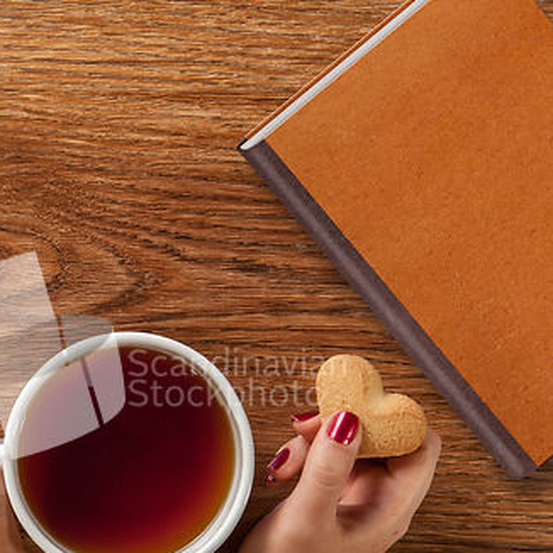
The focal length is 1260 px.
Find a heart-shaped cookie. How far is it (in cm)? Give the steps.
Location: (370, 406)
Endpoints: (321, 365), (416, 448)
Size in pixels = sqrt((416 - 321)^2 + (448 - 365)^2) = 126 px
Physical size: about 5.5 cm
Depth = focal length * physical size / size in pixels = 1260 * 5.5 / 126 = 55.0 cm
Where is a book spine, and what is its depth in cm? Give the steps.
Location: (389, 311)
Endpoints: (253, 148), (528, 474)
Size in pixels = sqrt((528 - 253)^2 + (474 - 148)^2) = 426 px
Physical size: about 19.8 cm
Depth = focal length * physical size / size in pixels = 1260 * 19.8 / 426 = 58.6 cm
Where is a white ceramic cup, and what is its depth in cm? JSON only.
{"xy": [187, 550], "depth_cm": 55.6}
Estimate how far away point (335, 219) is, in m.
0.581
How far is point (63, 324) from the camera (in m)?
0.592
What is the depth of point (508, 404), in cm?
58.0
